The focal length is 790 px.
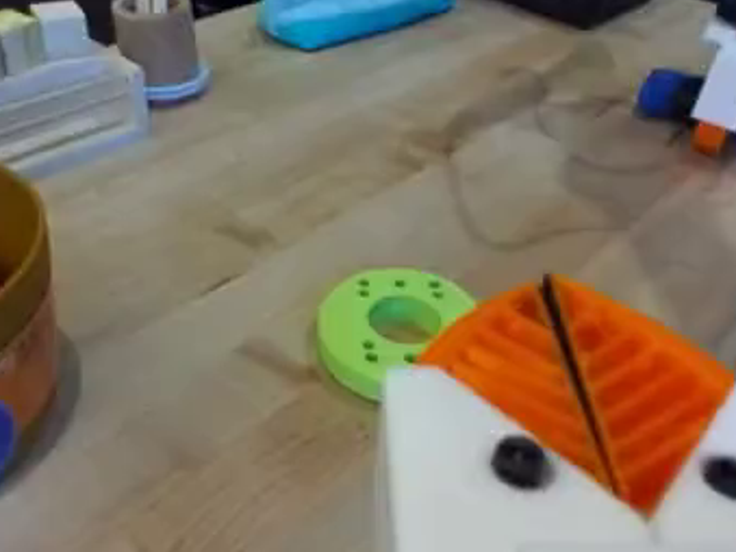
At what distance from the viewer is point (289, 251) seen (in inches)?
18.58

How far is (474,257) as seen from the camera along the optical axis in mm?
484

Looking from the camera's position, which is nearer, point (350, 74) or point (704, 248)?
point (704, 248)

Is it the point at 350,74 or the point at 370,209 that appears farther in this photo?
the point at 350,74

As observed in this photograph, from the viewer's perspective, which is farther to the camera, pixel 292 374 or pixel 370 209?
pixel 370 209

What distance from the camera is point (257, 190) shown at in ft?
1.715

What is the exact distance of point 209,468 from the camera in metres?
0.345

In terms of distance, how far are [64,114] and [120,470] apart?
11.06 inches

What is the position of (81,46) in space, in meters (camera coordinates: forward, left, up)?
(0.535, 0.196, 0.157)

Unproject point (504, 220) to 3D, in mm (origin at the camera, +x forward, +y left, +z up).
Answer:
(517, -89, 36)

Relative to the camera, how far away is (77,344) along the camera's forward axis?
39.6 centimetres

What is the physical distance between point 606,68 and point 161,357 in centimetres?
51.9

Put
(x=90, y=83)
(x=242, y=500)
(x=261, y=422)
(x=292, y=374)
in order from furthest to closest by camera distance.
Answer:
(x=90, y=83)
(x=292, y=374)
(x=261, y=422)
(x=242, y=500)

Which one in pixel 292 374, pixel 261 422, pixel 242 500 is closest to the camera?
pixel 242 500

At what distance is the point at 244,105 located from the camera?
61.7cm

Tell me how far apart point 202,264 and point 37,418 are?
0.483 feet

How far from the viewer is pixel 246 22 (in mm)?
746

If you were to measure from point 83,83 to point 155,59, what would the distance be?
74 mm

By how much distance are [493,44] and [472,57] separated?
1.66 inches

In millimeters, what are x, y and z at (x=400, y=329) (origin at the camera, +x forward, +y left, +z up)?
(419, -17, -28)

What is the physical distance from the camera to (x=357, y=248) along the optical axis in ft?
1.574

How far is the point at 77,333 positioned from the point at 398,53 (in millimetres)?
430

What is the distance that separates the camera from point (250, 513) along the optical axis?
0.328 m
